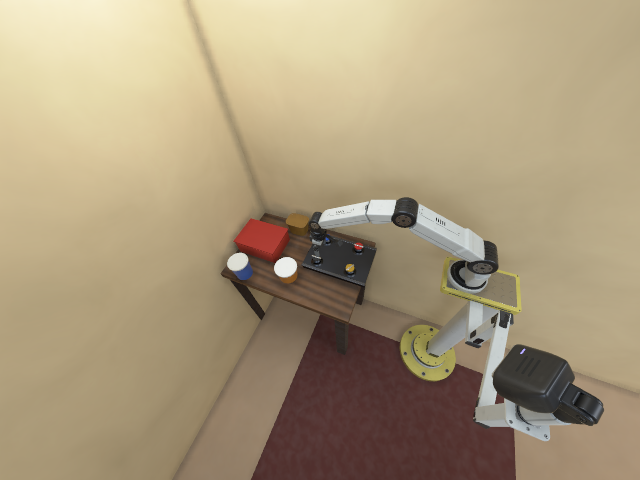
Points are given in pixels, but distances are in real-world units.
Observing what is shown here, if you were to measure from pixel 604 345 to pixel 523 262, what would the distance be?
0.779m

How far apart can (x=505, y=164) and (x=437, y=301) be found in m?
1.035

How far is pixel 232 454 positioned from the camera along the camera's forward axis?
1470mm

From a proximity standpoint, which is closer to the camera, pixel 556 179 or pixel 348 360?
pixel 556 179

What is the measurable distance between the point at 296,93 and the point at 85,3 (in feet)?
1.863

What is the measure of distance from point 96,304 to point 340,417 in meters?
1.444

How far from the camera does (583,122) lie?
0.647 m

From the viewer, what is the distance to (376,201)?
834mm

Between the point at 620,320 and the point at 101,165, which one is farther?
the point at 620,320

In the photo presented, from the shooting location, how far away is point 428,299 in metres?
1.617

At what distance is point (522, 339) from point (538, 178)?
125.2 centimetres

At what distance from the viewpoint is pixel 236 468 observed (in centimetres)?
143.0

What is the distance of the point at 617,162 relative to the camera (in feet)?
2.241

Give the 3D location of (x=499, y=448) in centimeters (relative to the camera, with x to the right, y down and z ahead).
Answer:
(101.9, 118.3, 138.9)

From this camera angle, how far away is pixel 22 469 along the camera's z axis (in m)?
0.721

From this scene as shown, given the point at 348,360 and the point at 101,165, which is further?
the point at 348,360

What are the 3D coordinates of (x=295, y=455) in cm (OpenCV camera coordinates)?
(-14.4, 126.6, 143.9)

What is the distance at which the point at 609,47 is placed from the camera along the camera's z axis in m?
0.536

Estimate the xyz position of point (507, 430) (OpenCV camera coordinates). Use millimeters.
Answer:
(1098, 1115, 1434)

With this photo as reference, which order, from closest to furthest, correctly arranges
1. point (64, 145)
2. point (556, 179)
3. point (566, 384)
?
1. point (566, 384)
2. point (64, 145)
3. point (556, 179)

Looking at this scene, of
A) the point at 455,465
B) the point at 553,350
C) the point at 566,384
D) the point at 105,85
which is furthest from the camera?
the point at 553,350

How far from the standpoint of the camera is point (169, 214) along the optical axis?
94.8 cm

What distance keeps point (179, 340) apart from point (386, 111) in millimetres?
1332
